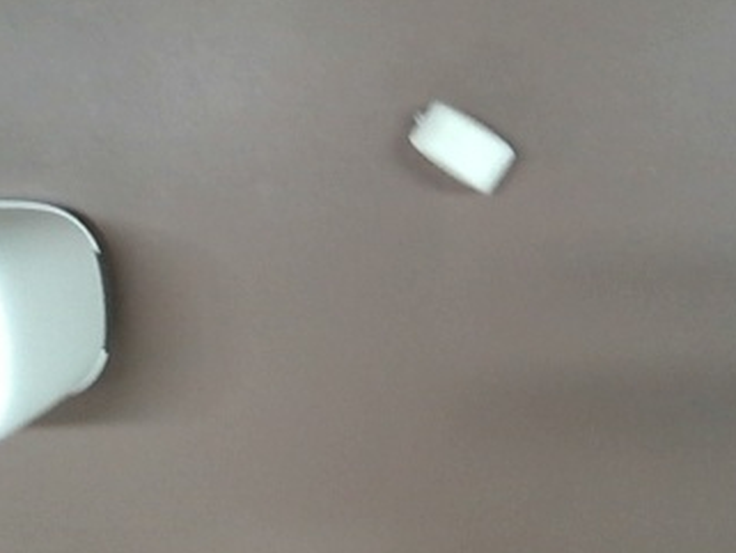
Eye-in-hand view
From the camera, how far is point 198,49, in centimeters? 59.5cm
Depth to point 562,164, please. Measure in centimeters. 59.6cm
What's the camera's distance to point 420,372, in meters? 0.621m
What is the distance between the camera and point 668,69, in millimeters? 585mm
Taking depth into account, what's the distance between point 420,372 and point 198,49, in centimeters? 26.7cm
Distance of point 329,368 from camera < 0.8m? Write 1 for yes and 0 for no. 1
